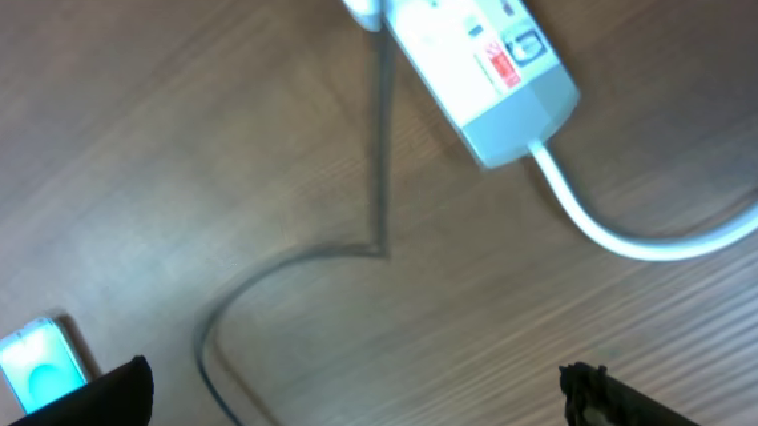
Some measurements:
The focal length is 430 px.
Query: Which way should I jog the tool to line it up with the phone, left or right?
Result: Left.
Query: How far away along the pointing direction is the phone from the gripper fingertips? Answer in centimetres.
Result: 18.4 centimeters.
